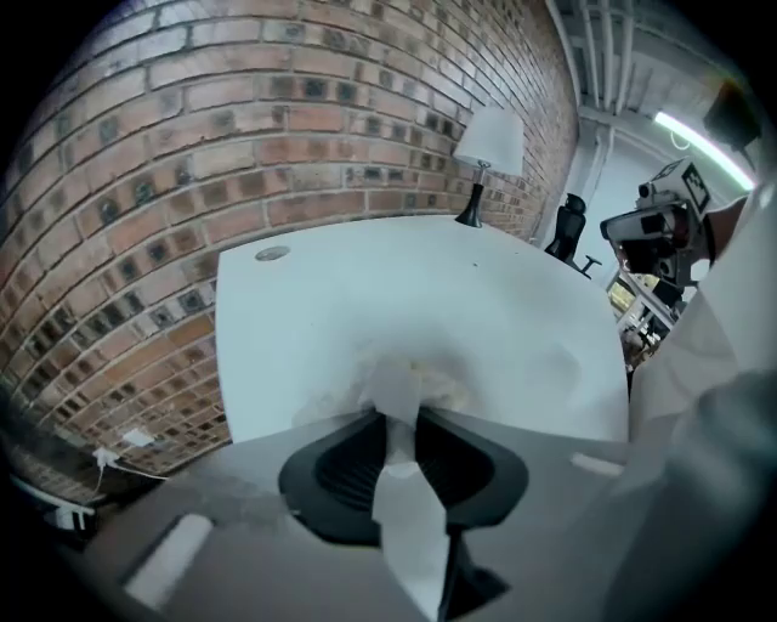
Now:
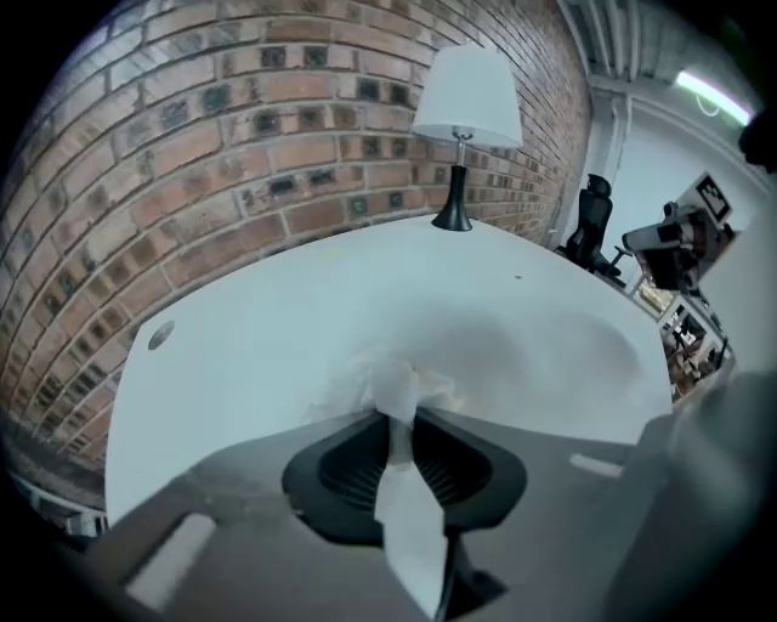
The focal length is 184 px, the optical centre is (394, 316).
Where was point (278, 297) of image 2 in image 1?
[388, 240]
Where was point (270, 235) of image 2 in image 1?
[355, 205]
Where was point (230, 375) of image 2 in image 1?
[389, 267]
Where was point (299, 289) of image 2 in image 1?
[400, 239]
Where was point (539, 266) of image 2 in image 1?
[526, 251]
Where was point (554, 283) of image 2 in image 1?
[535, 259]
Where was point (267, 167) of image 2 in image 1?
[367, 157]
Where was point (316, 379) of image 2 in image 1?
[445, 270]
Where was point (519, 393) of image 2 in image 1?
[528, 285]
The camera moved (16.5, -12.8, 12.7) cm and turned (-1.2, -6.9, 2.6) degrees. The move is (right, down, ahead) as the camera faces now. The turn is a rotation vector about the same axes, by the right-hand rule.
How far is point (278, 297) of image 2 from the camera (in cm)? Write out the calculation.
In image 1: (388, 240)
Lens distortion: too large to triangulate
Depth by eye ≈ 20.5 cm
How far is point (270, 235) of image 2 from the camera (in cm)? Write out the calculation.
In image 1: (355, 205)
Lens distortion: too large to triangulate
Depth by eye ≈ 27.8 cm
